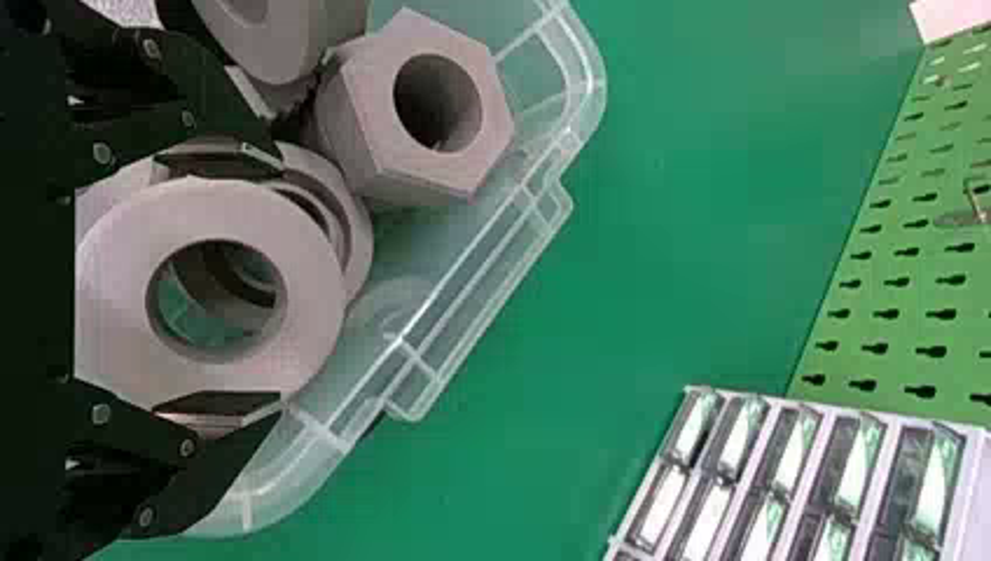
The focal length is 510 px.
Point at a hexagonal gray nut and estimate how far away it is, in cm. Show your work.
Position in the image: (377, 118)
Edges: (330, 75), (501, 157)
Size in pixels = √((501 - 330)² + (157 - 75)²) = 190 px
Physical size ≈ 9.3 cm
Depth = focal length · physical size / size in pixels = 510 · 9.3 / 190 = 25.0 cm
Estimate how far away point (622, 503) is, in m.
0.450
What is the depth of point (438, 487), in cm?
35.9
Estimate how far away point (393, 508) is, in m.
0.341
